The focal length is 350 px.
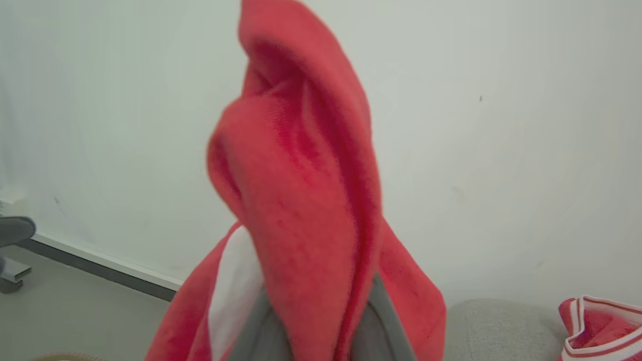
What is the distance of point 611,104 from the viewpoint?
0.478 m

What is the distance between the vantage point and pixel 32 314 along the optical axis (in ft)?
2.355

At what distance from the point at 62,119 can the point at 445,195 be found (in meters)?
0.822

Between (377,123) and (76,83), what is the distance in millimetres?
633

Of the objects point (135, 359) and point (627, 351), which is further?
point (135, 359)

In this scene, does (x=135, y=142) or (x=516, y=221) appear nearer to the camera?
(x=516, y=221)

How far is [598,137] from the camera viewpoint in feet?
1.618

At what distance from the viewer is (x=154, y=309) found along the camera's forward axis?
79.4 cm

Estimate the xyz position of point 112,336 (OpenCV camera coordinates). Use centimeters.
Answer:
(-44.2, 33.0, 70.1)

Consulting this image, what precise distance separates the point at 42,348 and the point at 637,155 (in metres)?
1.097

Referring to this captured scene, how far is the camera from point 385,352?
0.191 ft

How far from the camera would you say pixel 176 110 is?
0.683 meters

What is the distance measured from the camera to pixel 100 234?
2.744 ft

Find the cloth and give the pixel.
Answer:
(303,172)

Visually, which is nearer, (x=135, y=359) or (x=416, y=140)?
(x=416, y=140)

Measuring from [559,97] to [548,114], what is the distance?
27mm

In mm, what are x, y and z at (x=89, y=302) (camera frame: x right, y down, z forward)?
(-542, 284, 781)

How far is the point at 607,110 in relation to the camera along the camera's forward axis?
18.97 inches
